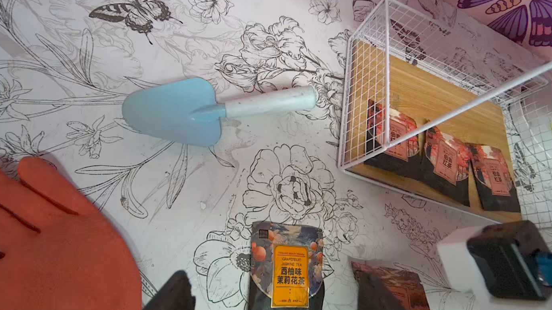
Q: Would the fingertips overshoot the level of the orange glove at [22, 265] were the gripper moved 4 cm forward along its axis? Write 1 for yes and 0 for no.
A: 0
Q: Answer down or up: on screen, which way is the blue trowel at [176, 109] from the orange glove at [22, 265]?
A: up
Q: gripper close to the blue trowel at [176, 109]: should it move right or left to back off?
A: right
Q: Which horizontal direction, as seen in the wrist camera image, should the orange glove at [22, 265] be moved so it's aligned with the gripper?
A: right
